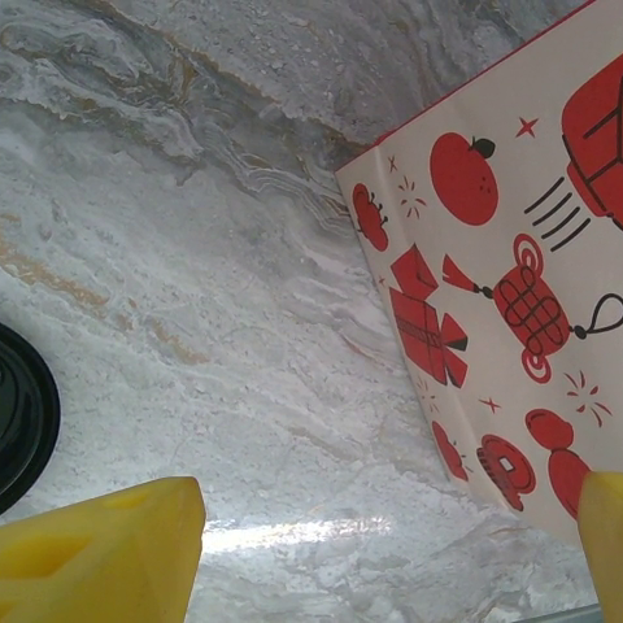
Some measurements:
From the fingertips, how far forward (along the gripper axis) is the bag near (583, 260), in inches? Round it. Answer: 4 inches
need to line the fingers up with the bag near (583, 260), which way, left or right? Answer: right
